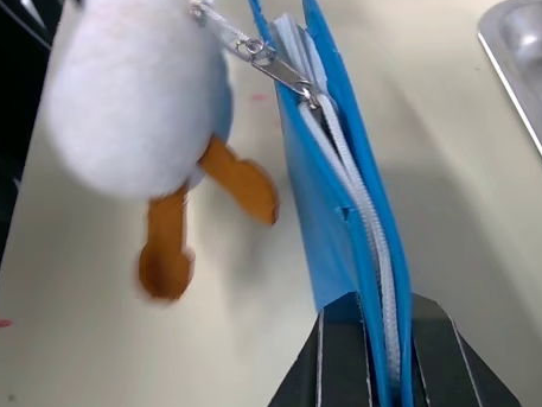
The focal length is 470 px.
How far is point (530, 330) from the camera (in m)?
0.159
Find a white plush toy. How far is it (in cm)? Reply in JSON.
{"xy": [139, 95], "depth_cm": 11.9}
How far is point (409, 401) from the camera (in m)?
0.066
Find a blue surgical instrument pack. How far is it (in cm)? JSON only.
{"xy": [336, 197], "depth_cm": 9.2}
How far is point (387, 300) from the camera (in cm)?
7.4
